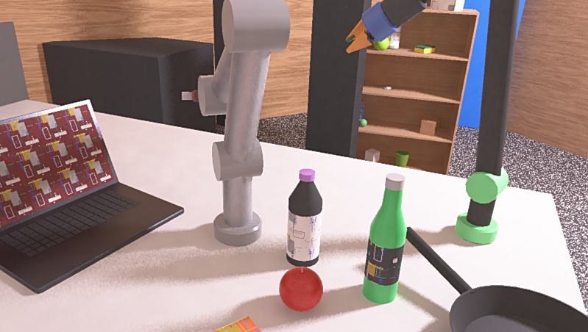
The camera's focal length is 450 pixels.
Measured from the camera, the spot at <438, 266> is 81 centimetres away.
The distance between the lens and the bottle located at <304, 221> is 83 centimetres.
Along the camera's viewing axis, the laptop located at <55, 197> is 102 centimetres out.
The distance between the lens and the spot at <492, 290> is 77 centimetres.
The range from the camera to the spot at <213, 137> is 150 centimetres.
